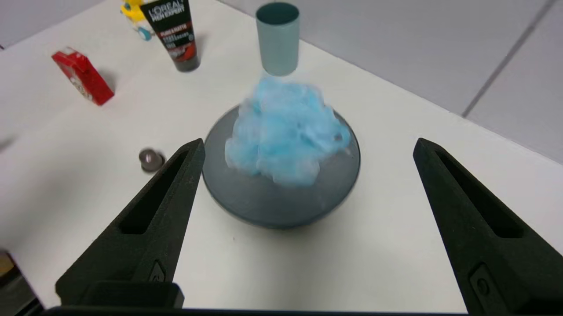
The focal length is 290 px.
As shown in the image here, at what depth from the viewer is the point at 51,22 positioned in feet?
2.165

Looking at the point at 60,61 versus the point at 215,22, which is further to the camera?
the point at 215,22

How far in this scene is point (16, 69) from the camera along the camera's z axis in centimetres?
56.3

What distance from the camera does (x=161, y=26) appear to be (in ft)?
1.551

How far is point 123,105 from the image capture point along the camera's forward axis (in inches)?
20.03

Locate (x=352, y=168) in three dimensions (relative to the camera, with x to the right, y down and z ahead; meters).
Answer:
(0.099, 0.009, 0.410)

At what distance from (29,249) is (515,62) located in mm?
665

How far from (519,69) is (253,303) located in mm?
451

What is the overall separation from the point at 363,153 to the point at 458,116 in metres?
0.187

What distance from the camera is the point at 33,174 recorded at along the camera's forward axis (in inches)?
16.37

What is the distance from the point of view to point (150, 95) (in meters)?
0.526

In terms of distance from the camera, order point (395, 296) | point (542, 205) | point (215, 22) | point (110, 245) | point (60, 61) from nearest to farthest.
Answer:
point (110, 245) < point (395, 296) < point (542, 205) < point (60, 61) < point (215, 22)

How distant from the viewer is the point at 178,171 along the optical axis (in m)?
0.105

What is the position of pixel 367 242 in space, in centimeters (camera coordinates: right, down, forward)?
(10.9, 10.4, 37.0)

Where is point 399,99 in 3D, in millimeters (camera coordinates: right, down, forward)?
(211, -114, 521)

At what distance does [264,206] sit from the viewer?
38.1cm

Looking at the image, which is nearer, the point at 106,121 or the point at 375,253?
the point at 375,253

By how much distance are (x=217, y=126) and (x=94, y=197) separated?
0.203m

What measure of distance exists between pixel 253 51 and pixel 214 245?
1.416 ft

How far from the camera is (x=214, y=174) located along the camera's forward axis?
406 mm

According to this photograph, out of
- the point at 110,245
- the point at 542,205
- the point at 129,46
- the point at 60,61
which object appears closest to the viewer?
the point at 110,245

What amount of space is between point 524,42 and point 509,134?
14.9 cm

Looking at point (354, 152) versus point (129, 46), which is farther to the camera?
point (129, 46)
